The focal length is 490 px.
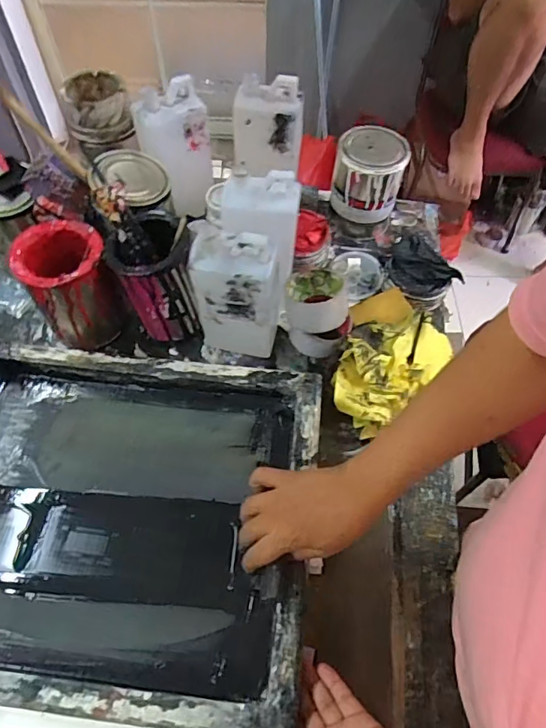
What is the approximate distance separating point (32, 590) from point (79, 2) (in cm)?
238.6

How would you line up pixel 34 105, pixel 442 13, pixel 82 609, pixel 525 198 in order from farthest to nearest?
pixel 34 105, pixel 525 198, pixel 442 13, pixel 82 609

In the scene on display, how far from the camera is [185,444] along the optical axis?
0.65 m

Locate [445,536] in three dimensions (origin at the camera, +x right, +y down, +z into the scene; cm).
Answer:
(21.3, 21.3, 60.8)

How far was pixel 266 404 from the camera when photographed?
2.202 feet

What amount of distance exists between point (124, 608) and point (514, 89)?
1.67 m

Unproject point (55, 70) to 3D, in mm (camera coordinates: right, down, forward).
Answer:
(-1006, -1355, 2275)

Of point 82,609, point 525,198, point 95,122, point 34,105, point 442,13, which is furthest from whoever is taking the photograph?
point 34,105

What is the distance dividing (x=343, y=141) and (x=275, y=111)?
13.6 cm

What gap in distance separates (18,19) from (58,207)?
1964mm

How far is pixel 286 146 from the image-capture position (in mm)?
733

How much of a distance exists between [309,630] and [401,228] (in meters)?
0.72

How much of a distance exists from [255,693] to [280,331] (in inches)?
17.65

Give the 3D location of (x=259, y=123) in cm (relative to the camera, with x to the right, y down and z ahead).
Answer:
(-1.9, -34.6, 70.9)

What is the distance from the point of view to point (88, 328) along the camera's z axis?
2.216 ft

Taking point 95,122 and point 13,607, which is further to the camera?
point 95,122

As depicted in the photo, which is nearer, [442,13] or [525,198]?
[442,13]

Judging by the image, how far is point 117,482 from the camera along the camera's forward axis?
61.9 centimetres

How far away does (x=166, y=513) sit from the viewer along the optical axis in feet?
1.97

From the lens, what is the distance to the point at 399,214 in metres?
0.90

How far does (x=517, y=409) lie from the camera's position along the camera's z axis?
427mm

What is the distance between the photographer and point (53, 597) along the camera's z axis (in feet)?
1.81

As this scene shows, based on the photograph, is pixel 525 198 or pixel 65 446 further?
pixel 525 198
